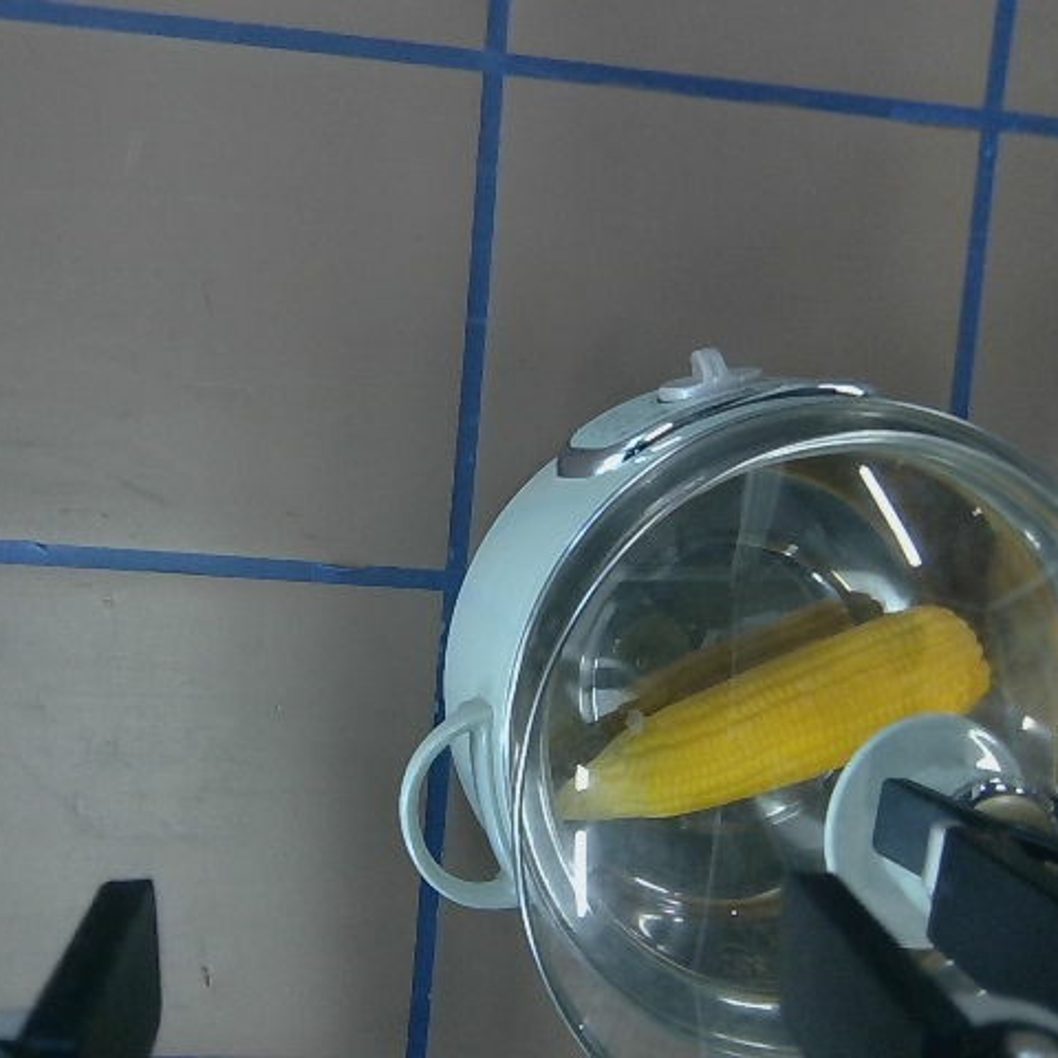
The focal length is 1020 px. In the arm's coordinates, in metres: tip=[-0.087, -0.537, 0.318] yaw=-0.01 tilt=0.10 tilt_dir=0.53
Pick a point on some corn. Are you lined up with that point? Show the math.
Corn: at (783, 721)
Going straight down, the gripper lands at: (351, 619)
Error right in the picture ~ 0.163 m
Error up in the picture ~ -0.031 m
Picture right, in the arm's axes = (cos(yaw), sin(yaw)) = (cos(-0.01), sin(-0.01)) = (1.000, -0.010)
Picture up, in the arm's axes = (-sin(yaw), cos(yaw)) = (0.010, 1.000)
Move = error right * picture right + error up * picture up = 0.163 * (1.000, -0.010) + (-0.031) * (0.010, 1.000) = (0.163, -0.033) m
Goal = tip + move = (-0.087, -0.537) + (0.163, -0.033) = (0.076, -0.570) m
Length of the move = sqrt(0.163**2 + (-0.033)**2) = 0.166 m
Lined up (within 0.02 m)? 0.166 >= 0.02, so no
